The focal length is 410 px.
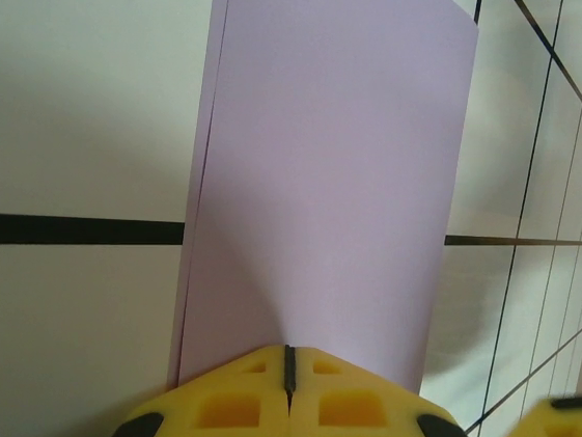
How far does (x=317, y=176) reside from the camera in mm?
96

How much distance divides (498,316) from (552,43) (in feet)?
0.473

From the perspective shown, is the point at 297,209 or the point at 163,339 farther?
the point at 297,209

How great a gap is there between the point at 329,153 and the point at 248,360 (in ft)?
0.164

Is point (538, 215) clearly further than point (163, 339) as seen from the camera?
Yes

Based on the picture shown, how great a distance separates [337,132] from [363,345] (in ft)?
0.211

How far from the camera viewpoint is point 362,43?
0.326 ft

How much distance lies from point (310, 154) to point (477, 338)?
15.6 centimetres

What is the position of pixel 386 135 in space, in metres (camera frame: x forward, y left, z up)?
(0.114, -0.026, 0.023)

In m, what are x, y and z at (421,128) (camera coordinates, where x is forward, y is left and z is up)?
(0.127, -0.040, 0.028)

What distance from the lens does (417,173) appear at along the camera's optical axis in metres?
0.130

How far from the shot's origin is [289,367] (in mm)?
79

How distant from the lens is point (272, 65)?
80mm

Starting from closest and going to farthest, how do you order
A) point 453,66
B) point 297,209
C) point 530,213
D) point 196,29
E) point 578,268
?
point 196,29 < point 297,209 < point 453,66 < point 530,213 < point 578,268

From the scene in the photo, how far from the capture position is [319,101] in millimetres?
92

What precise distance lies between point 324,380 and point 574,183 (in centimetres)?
31.7

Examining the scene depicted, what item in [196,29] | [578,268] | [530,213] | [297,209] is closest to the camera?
[196,29]

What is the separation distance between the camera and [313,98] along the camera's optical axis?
90mm

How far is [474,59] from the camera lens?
0.481 feet

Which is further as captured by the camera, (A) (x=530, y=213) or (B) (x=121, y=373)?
(A) (x=530, y=213)

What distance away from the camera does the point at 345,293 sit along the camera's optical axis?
0.112m

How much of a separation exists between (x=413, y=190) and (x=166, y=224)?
0.281 feet

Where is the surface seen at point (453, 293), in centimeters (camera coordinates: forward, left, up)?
(16.8, -6.6, -3.1)
